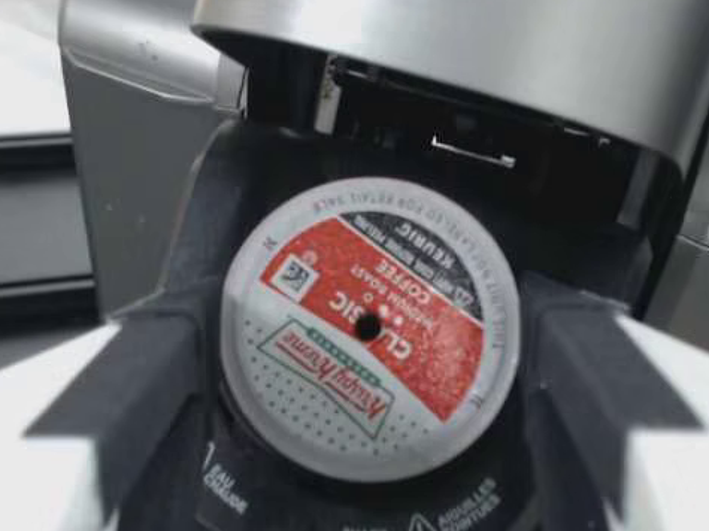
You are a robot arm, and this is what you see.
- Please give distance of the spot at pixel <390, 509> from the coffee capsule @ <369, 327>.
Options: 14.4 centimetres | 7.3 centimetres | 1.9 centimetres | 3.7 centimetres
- 7.3 centimetres
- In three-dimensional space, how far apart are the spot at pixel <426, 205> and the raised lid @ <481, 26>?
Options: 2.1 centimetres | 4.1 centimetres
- 4.1 centimetres
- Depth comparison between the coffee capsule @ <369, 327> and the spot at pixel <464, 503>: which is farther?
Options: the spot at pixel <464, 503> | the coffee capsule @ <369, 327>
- the spot at pixel <464, 503>
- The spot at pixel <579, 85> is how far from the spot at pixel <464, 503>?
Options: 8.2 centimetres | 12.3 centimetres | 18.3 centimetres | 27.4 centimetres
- 8.2 centimetres
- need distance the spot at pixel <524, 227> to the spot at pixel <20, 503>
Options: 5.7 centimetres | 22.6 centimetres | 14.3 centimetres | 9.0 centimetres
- 14.3 centimetres
